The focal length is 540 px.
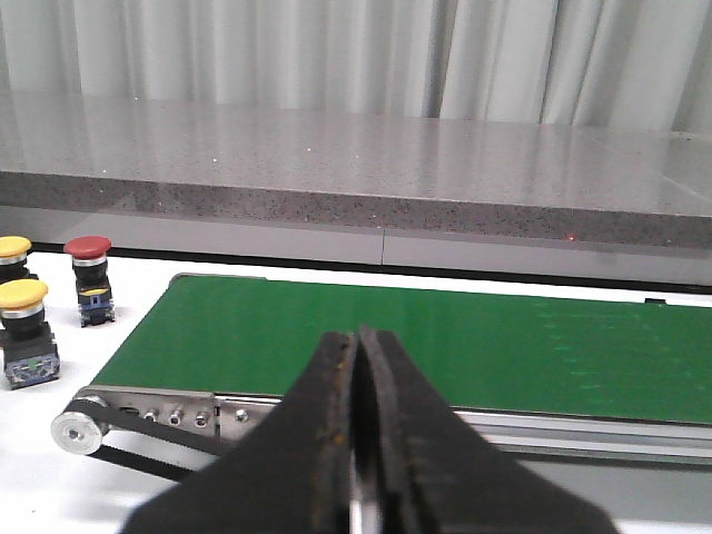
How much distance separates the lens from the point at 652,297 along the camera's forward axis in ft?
2.010

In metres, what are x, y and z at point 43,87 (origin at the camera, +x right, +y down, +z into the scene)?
(-0.603, -0.299, 1.060)

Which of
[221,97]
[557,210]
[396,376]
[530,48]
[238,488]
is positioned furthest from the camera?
[221,97]

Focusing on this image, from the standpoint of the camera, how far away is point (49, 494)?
0.327 metres

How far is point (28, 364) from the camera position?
414mm

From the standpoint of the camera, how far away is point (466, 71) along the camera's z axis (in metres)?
1.009

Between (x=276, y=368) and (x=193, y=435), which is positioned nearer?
(x=193, y=435)

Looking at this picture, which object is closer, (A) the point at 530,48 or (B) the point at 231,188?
(B) the point at 231,188

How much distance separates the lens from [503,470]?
6.6cm

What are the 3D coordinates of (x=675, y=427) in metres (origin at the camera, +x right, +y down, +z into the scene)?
(0.178, 0.103, 0.307)

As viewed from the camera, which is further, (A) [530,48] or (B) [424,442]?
(A) [530,48]

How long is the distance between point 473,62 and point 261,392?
0.846 m

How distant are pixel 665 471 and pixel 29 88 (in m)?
1.176

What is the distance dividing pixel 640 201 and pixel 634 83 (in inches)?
19.51

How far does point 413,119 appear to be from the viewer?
1093 millimetres

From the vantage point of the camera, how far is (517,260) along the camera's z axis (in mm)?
634

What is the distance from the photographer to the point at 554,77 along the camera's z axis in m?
1.018

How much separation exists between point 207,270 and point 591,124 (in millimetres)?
788

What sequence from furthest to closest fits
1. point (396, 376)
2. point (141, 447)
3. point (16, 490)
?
point (16, 490), point (141, 447), point (396, 376)

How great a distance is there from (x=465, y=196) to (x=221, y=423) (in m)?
0.393

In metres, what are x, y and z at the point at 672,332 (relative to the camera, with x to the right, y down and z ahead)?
(0.231, 0.066, 0.403)

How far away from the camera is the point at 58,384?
0.424 metres

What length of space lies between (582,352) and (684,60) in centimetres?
85.0
